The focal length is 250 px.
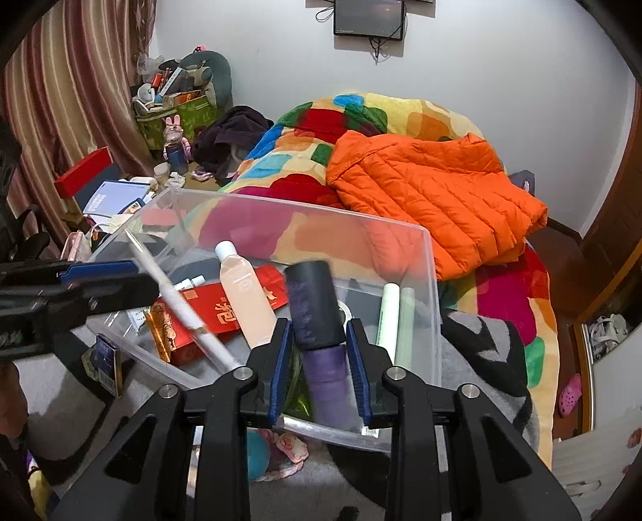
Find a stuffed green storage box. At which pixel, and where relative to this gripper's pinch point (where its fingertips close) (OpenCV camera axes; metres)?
[198, 119], offset (-0.779, -1.016, 1.180)

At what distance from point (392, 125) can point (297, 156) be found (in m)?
0.33

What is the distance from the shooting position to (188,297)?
0.19 metres

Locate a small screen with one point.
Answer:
[368,17]

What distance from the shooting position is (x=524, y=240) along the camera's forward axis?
0.41 metres

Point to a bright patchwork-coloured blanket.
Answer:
(401, 128)

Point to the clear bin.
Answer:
[431, 280]

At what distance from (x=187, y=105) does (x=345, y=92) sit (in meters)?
1.02

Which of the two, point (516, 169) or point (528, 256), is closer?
point (528, 256)

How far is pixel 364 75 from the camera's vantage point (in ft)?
3.83

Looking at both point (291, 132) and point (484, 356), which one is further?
point (291, 132)

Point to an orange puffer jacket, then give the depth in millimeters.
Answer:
(437, 192), 386 millimeters

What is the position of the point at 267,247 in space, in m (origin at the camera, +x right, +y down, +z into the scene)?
(-0.047, -0.018, 0.237)

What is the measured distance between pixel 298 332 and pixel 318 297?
1.9cm

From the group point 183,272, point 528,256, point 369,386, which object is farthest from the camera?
point 528,256

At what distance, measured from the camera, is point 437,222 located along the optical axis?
0.37m

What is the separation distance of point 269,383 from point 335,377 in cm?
4.6

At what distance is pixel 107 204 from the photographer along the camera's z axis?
0.61 metres

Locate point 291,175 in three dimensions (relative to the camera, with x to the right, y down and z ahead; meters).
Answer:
(-0.054, -0.204, 0.530)

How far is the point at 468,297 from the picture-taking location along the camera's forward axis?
0.38 metres

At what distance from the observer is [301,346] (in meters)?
0.11

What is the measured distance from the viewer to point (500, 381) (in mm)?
146
